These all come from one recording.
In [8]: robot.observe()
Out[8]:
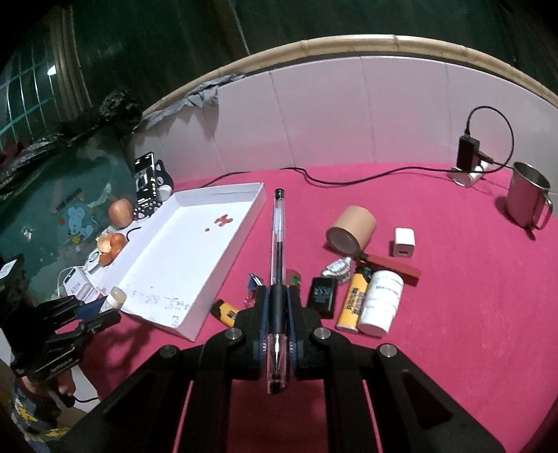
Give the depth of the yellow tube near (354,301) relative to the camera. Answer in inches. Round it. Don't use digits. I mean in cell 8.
Eight inches
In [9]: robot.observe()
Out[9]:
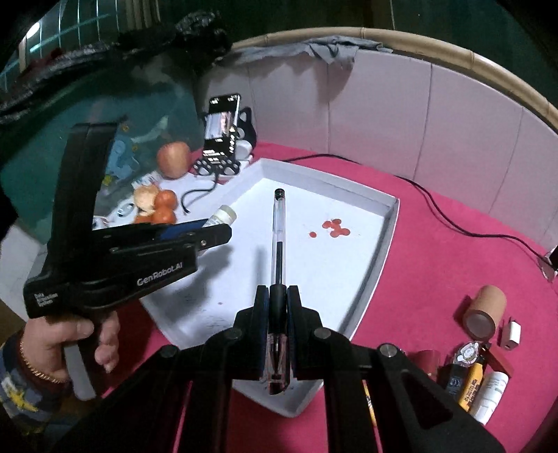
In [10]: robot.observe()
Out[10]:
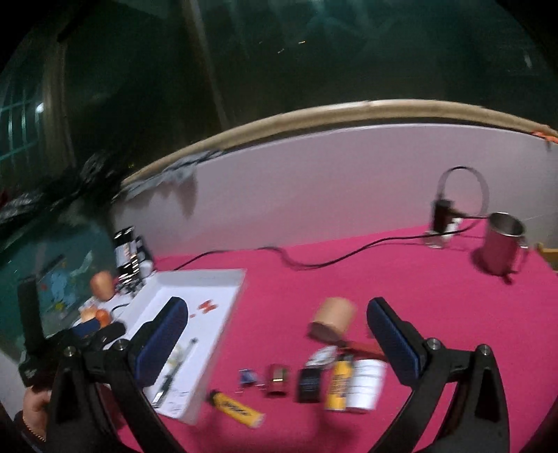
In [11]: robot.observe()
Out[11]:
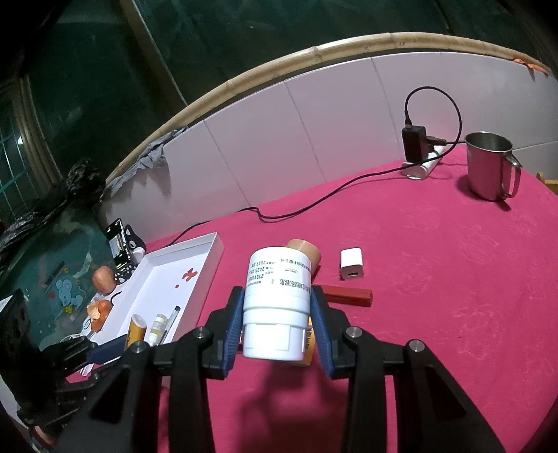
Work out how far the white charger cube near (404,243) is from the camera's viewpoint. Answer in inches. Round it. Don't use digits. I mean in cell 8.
Nine inches
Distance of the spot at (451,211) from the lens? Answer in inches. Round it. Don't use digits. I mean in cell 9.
Twelve inches
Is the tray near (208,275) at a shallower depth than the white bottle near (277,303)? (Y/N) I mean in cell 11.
N
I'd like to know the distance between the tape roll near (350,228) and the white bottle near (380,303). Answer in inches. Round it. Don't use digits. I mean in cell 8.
Four inches
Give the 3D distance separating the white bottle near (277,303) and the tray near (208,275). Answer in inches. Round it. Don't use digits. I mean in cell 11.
Eleven inches
